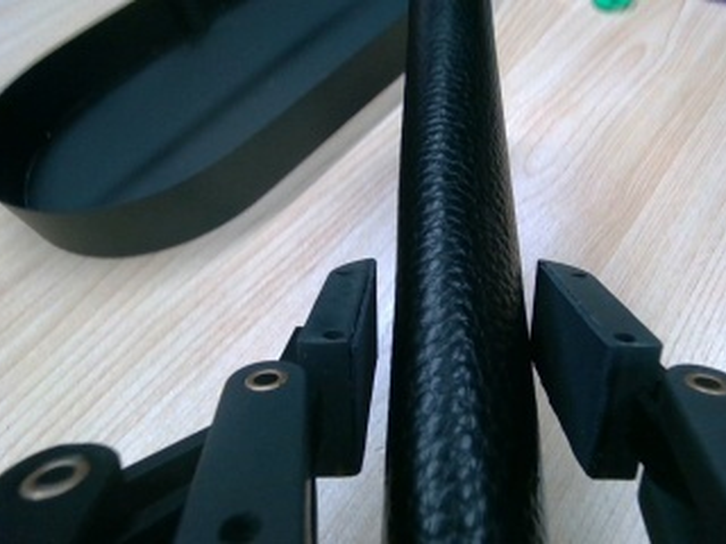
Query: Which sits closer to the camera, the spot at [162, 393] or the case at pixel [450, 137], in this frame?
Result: The case at pixel [450, 137].
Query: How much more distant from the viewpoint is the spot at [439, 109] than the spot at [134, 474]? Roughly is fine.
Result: 52 millimeters.
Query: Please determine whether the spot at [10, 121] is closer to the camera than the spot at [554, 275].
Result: No.
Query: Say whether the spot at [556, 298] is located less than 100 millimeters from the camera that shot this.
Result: Yes.
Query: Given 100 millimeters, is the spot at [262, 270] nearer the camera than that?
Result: No.
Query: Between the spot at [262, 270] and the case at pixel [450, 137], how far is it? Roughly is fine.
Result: 116 millimeters.
